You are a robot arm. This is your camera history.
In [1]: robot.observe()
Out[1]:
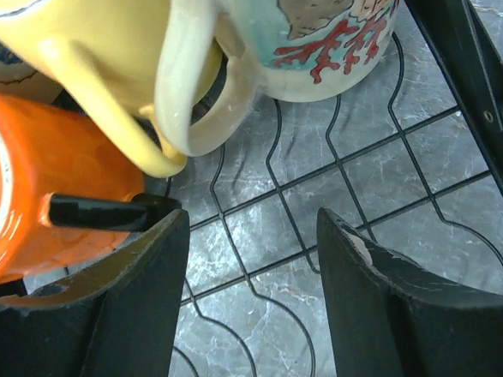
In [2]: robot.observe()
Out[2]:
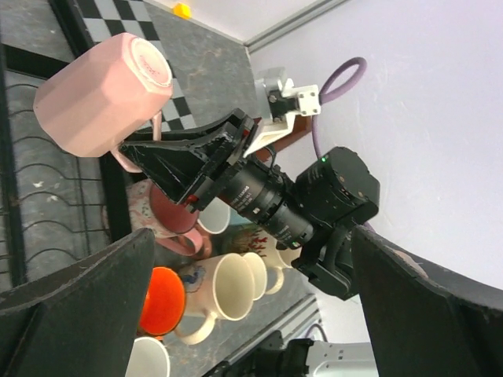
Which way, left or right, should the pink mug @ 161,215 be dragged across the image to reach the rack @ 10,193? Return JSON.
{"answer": "left"}
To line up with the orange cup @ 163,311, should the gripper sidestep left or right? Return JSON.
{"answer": "left"}
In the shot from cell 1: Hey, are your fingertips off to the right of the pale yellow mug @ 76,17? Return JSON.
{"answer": true}
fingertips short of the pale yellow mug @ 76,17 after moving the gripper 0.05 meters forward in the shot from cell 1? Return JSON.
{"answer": false}
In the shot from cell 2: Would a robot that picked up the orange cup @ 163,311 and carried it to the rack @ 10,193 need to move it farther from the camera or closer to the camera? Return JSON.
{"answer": "closer"}
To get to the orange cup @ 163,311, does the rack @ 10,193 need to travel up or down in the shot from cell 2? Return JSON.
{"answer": "down"}
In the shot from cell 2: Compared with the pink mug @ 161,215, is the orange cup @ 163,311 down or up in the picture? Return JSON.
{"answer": "down"}
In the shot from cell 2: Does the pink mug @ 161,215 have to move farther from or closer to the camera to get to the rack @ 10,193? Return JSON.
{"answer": "closer"}
